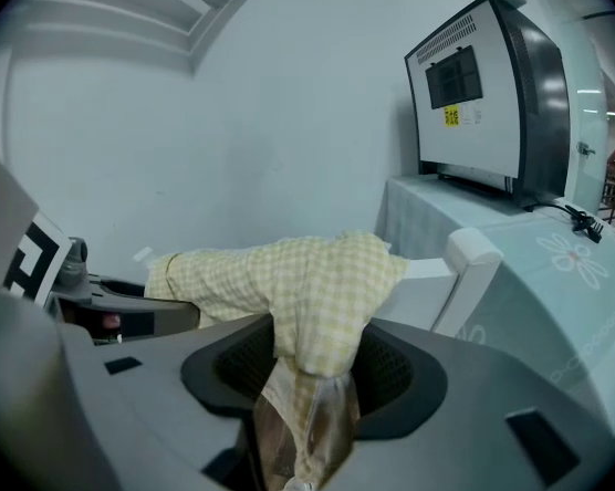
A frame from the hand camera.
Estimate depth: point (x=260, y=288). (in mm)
111 millimetres
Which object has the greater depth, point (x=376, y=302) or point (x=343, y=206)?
point (x=343, y=206)
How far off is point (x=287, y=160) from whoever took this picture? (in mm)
780 millimetres
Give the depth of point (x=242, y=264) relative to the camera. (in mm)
121 millimetres
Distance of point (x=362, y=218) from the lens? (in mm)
844 millimetres
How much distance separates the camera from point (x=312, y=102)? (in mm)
608 millimetres
